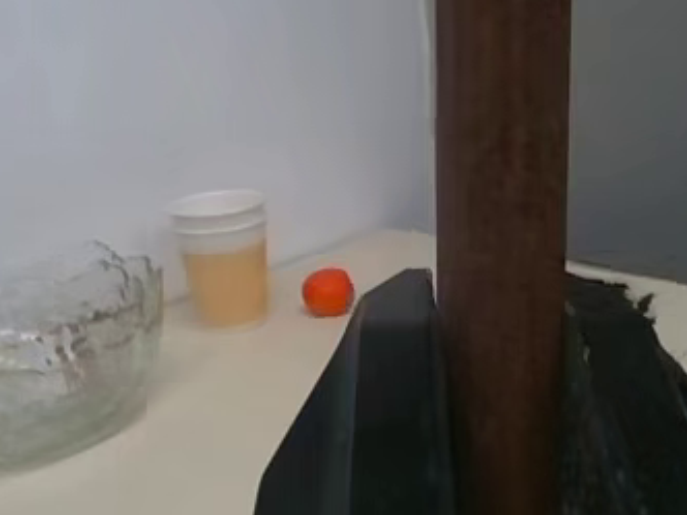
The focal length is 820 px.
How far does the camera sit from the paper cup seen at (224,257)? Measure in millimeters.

628 mm from the camera.

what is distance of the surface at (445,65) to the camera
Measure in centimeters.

About 7.0 cm.

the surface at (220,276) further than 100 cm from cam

no

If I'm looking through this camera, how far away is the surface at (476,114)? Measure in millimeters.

69 mm.

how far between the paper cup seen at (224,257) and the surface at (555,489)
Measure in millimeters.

562 mm or so.

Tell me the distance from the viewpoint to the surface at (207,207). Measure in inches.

Depth: 26.9 in.

